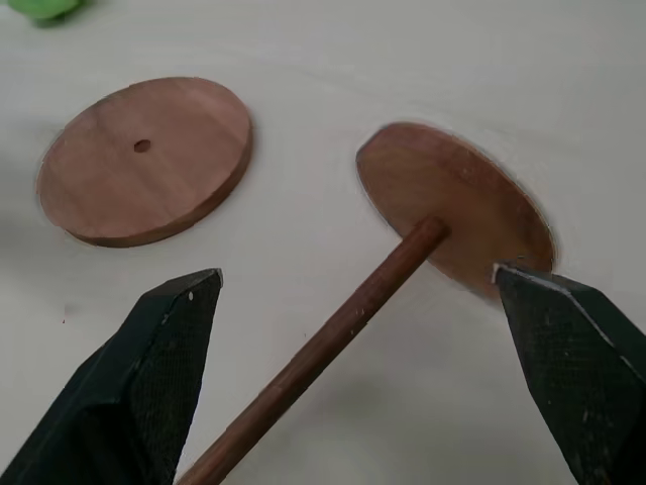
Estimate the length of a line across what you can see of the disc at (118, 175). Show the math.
True size ≈ 14.4 cm
Opposite edges: (46, 212), (247, 112)
Apparent size = √((247 - 46)² + (212 - 112)²) = 225 px
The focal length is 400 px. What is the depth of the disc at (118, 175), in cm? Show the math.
Distance from the camera = focal length × true size / apparent size = 400 × 14.4 / 225 = 25.6 cm
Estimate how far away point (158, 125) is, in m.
0.273
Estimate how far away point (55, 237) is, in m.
0.245
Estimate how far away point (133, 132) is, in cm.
27.2
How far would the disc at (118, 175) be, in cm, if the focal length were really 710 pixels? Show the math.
Distance from the camera = focal length × true size / apparent size = 710 × 14.4 / 225 = 45.4 cm
